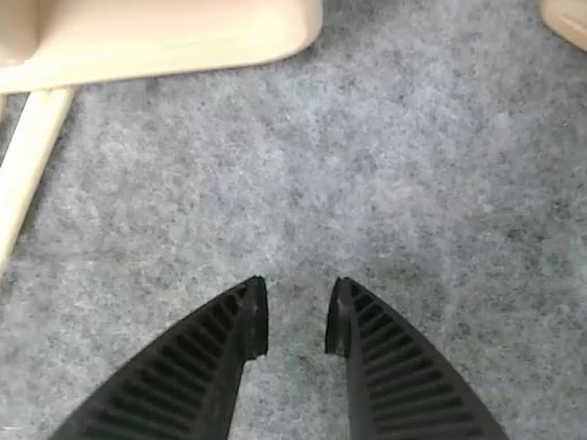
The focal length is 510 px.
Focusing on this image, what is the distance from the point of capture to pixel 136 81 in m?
0.148

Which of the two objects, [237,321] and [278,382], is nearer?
[237,321]

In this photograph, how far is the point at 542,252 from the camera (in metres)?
0.136

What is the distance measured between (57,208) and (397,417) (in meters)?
0.109

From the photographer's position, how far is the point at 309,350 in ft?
0.451

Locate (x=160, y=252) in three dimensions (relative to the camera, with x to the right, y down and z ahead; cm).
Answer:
(-3.7, 0.9, 14.3)

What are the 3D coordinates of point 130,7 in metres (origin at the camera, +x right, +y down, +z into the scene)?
(-0.047, -0.062, 0.150)

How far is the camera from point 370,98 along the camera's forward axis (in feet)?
0.471

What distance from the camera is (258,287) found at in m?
0.122

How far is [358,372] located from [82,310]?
0.277 ft

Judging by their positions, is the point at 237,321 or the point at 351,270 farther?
the point at 351,270

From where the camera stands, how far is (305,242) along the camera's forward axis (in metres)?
0.140

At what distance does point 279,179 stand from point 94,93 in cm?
5.9

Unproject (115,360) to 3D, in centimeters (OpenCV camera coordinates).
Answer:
(-4.8, 3.8, 14.1)

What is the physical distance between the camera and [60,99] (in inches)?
5.84

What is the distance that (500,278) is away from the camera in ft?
0.448

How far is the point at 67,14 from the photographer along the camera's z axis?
0.494 feet

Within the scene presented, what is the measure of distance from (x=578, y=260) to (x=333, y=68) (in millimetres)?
85

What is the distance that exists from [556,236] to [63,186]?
137 mm

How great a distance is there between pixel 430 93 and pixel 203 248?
7.7 cm
